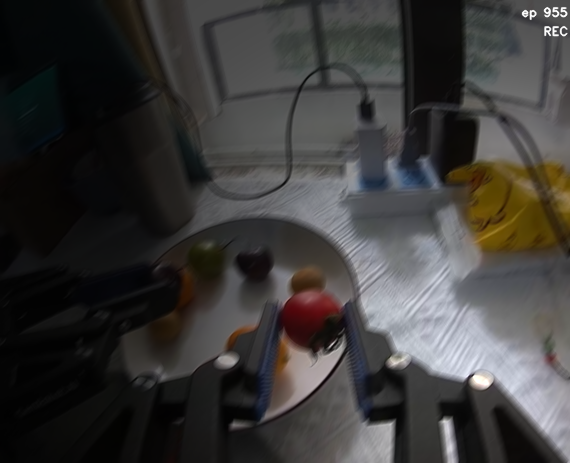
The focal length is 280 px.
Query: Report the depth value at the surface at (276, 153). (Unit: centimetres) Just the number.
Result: 191.2
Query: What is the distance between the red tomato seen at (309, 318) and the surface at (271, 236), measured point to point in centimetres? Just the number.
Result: 13.4
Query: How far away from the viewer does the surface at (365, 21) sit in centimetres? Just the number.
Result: 124.8
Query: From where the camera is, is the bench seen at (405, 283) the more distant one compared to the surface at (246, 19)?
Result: Nope
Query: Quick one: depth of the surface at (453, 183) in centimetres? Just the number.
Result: 22.7
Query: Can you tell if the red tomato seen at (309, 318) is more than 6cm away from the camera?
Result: Yep
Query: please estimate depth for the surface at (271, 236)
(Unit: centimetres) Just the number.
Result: 23.7
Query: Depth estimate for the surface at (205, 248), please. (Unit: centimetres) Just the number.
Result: 22.4
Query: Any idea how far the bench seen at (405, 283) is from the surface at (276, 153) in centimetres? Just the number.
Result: 182.4
